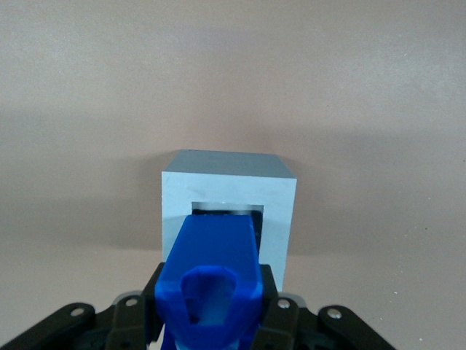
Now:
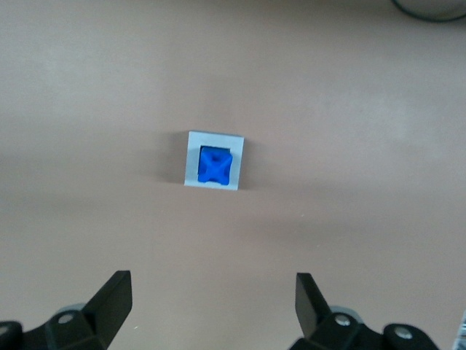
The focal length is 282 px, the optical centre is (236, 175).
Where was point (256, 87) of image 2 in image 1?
[312, 51]
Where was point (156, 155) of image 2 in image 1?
[112, 203]
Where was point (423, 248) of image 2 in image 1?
out of view
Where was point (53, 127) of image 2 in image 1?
out of view
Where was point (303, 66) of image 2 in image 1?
out of view
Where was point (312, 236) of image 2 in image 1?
[409, 326]
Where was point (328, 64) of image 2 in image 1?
out of view
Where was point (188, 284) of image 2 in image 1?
out of view
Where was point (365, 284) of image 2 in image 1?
out of view
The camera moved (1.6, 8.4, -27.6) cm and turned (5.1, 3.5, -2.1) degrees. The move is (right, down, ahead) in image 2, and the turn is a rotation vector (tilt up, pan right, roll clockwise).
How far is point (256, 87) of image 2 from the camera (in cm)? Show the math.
Match in image 1: (312, 51)
Lens distortion: small
With the camera's turn undone = (312, 51) rotated by (-5.1, -3.5, 2.1) degrees = (295, 84)
Parallax in x = 295 - 256 = 39 px
Pixels from centre = 295 - 236 = 59 px
Depth = (focal length * move right - pixels from centre * move ahead) / parallax = (282 * 1.6 - 59 * (-27.6)) / 39 = (451.2 - (-1628.4)) / 39 = 2079.6 / 39 = 53.3 cm
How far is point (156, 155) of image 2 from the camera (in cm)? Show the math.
Match in image 1: (112, 203)
Lens distortion: small
With the camera's turn undone = (112, 203) rotated by (-5.1, -3.5, 2.1) degrees = (88, 225)
Parallax in y = 225 - 155 = 70 px
Pixels from centre = 225 - 175 = 50 px
Depth = (focal length * move down - pixels from centre * move ahead) / parallax = (282 * 8.4 - 50 * (-27.6)) / 70 = (2368.8 - (-1380)) / 70 = 3748.8 / 70 = 53.6 cm
